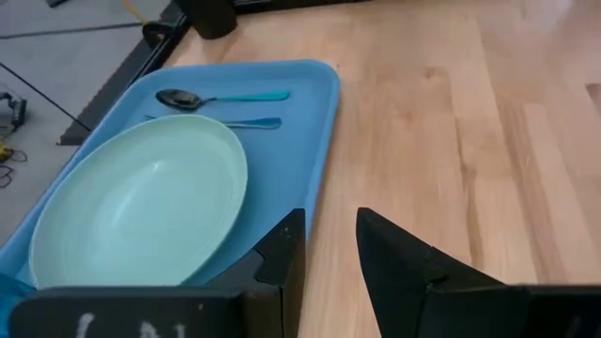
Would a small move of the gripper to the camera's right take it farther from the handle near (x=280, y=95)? yes
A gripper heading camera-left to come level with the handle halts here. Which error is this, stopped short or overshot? stopped short
